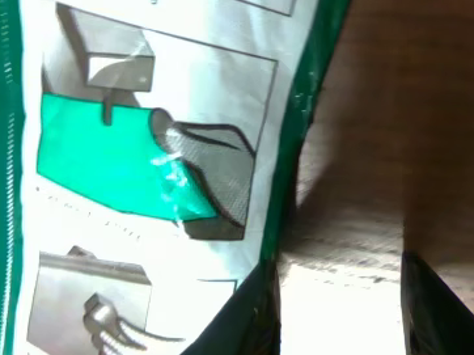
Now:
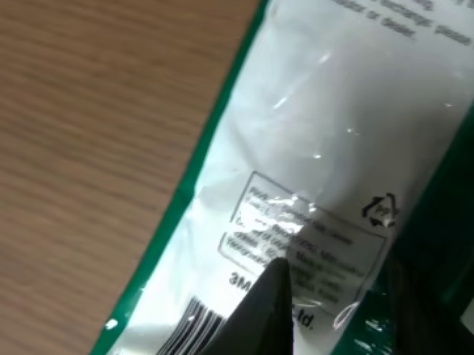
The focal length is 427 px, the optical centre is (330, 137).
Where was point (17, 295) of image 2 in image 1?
out of view
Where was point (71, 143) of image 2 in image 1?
out of view
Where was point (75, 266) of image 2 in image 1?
out of view
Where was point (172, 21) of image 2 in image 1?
out of view
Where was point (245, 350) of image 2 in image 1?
on the gripper
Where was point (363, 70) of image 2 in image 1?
out of view
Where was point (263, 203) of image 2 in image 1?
out of view
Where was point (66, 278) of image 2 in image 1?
out of view
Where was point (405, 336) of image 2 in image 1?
on the gripper
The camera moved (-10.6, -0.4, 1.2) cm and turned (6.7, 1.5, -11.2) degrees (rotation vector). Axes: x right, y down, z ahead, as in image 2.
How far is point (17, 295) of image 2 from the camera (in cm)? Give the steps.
Same point in image 1: out of view, so can't triangulate
Estimated depth: about 12.2 cm
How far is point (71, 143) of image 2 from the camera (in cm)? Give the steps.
Same point in image 1: out of view, so can't triangulate
Estimated depth: about 11.5 cm
